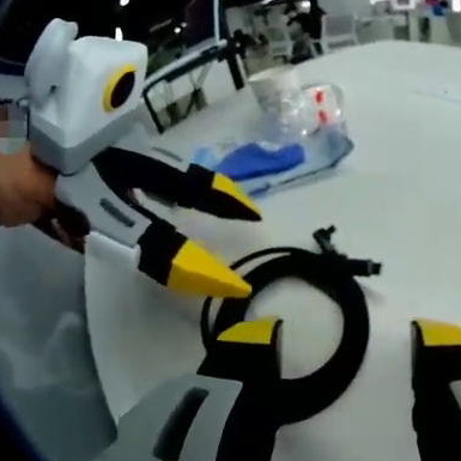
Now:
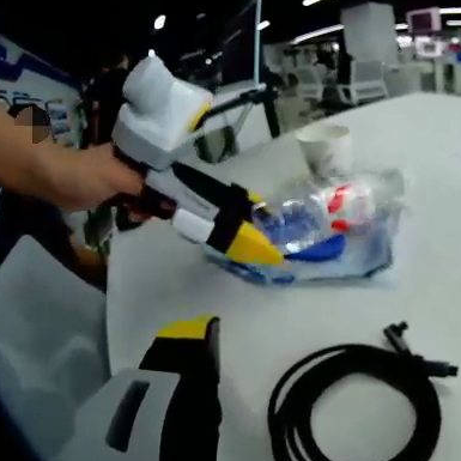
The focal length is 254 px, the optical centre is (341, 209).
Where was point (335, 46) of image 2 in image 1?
[307, 3]
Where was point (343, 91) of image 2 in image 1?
[313, 46]
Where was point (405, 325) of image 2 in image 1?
[333, 228]
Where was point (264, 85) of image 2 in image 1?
[224, 41]
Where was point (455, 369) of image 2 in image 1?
[378, 266]
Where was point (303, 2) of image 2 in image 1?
out of view
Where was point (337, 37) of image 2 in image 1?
out of view
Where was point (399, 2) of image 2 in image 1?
out of view
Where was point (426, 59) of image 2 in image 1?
[400, 12]
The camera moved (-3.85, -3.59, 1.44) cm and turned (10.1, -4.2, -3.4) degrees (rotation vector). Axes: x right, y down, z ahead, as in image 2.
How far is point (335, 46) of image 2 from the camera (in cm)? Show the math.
Match in image 1: (307, 3)
Lens distortion: too large to triangulate
Estimated depth ≈ 495.5 cm
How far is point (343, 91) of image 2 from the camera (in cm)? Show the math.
Match in image 1: (313, 46)
Lens distortion: too large to triangulate
Estimated depth ≈ 296.3 cm
